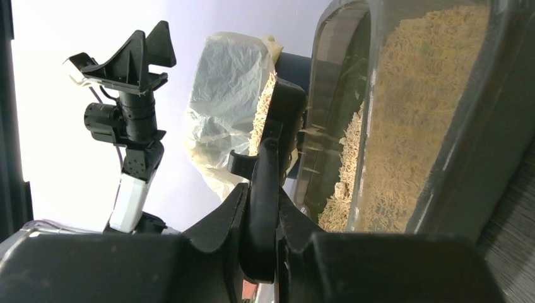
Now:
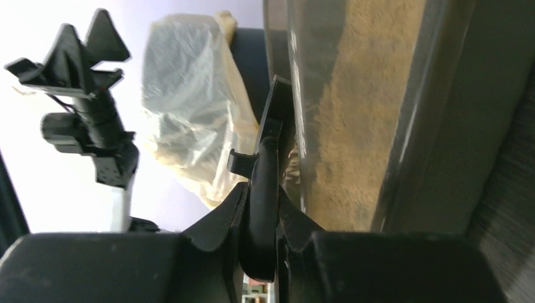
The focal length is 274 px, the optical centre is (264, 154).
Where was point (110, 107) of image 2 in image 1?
[151, 106]
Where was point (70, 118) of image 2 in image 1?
[112, 110]
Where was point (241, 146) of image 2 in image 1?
hidden
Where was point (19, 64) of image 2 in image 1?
[80, 57]
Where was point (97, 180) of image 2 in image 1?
[122, 171]
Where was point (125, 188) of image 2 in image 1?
[147, 181]
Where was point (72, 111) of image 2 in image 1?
[115, 104]
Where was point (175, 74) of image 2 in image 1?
[224, 84]
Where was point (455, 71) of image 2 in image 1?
[487, 117]
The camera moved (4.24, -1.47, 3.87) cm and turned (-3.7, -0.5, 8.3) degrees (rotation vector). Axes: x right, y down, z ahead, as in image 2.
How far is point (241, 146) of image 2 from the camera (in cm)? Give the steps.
In image 1: hidden, so can't triangulate
Depth by eye ≈ 33.4 cm
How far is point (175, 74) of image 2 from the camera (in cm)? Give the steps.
In image 1: (224, 84)
Lens distortion: small
Without the rotation = (224, 84) rotated by (3.7, 0.5, -8.3) degrees = (215, 71)
Shift in x = 215 - 175 = 40 px
Pixels from centre = 215 - 264 = -49 px
Depth = (focal length × move right - pixels from centre × move ahead) / shift = (274 × 4.24 - (-49) × 3.87) / 40 = (1161.76 - (-189.63)) / 40 = 1351.39 / 40 = 33.8 cm
